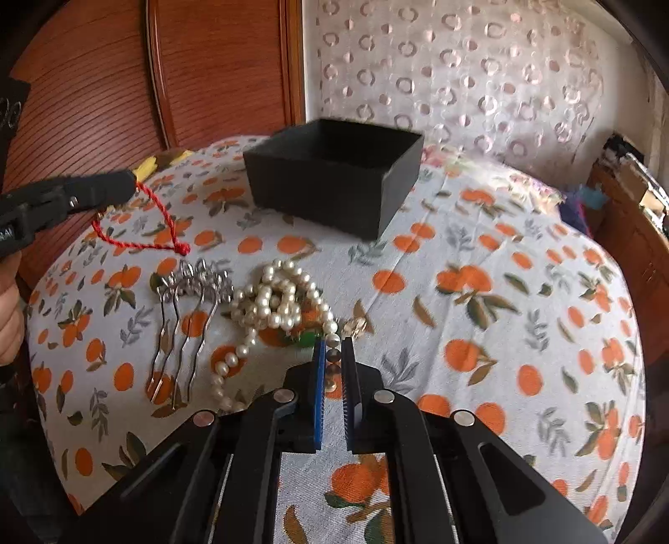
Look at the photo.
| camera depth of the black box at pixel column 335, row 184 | 17.1 cm |
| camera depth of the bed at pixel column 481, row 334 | 13.8 cm |
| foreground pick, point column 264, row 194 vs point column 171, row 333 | Point column 171, row 333 |
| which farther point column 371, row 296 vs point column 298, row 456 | Point column 371, row 296 |
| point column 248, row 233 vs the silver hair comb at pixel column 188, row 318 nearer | The silver hair comb at pixel column 188, row 318 |
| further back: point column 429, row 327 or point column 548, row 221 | Point column 548, row 221 |
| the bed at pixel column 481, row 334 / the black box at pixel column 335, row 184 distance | 13.9 cm |
